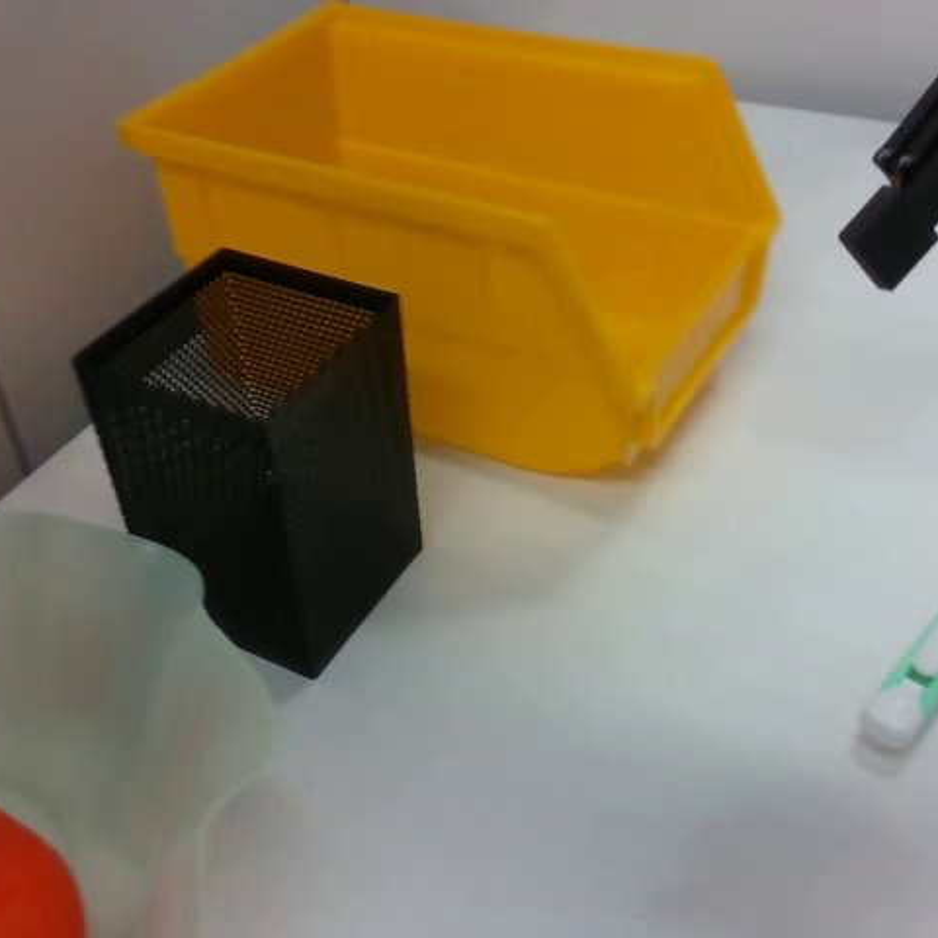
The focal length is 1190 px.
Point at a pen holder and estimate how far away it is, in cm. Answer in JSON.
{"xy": [229, 450], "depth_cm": 33.2}
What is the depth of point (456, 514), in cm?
44.4
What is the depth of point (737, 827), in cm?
33.8
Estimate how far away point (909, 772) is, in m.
0.348
